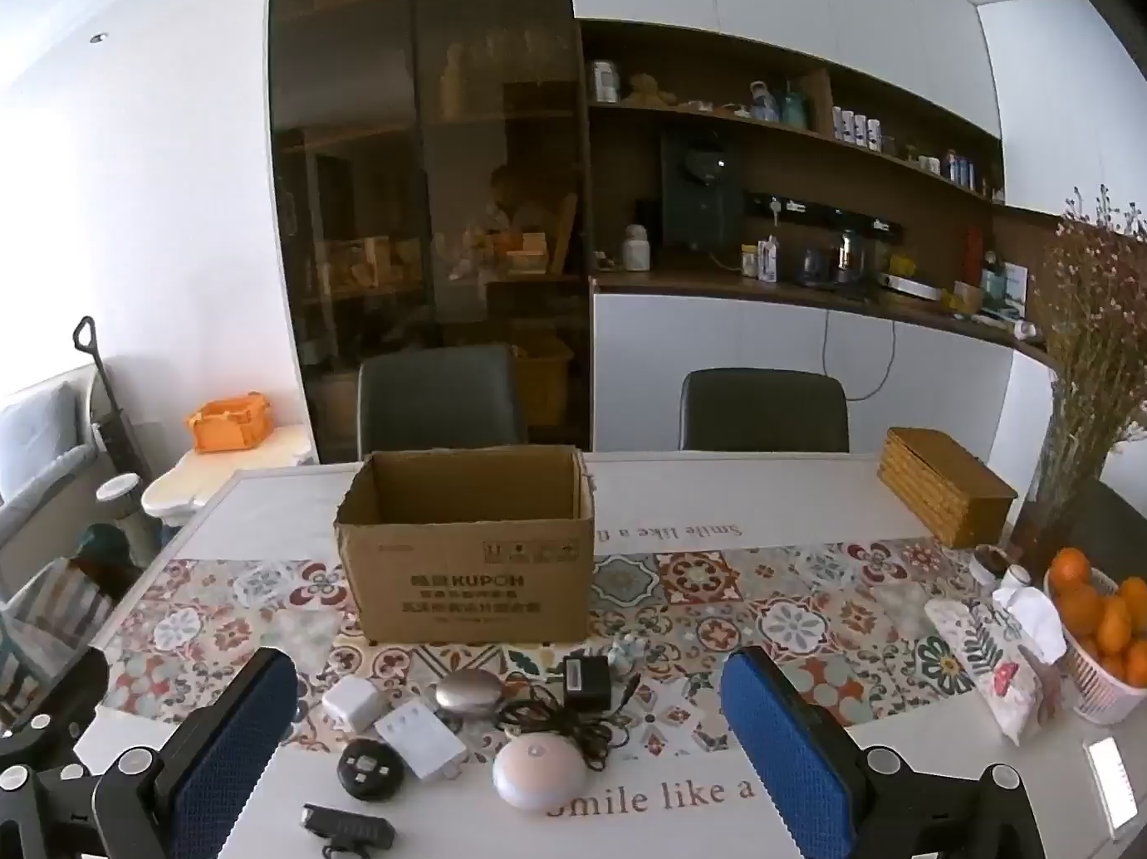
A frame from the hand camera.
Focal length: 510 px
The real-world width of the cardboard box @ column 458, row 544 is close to 23 cm.
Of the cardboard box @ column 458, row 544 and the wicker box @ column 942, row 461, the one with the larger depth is the wicker box.
